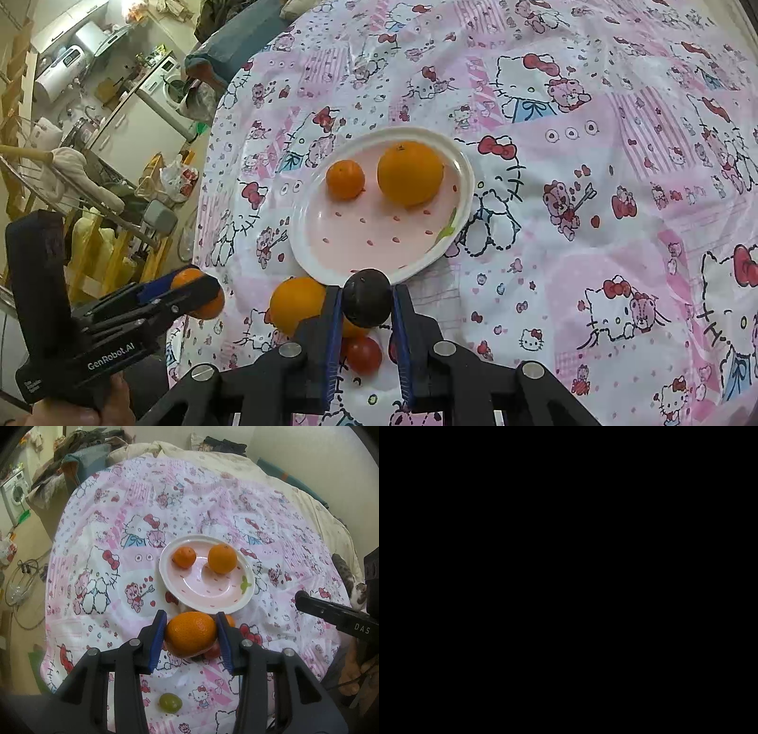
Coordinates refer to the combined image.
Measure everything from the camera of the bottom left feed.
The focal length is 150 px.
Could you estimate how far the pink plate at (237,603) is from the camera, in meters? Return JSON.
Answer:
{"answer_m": 0.253}
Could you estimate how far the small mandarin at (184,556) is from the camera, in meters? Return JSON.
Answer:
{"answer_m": 0.280}
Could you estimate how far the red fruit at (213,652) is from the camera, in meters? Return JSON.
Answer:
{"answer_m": 0.198}
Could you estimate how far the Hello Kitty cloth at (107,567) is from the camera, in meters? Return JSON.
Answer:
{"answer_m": 0.234}
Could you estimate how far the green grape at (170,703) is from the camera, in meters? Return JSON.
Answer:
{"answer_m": 0.137}
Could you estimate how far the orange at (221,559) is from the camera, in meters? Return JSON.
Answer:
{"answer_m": 0.284}
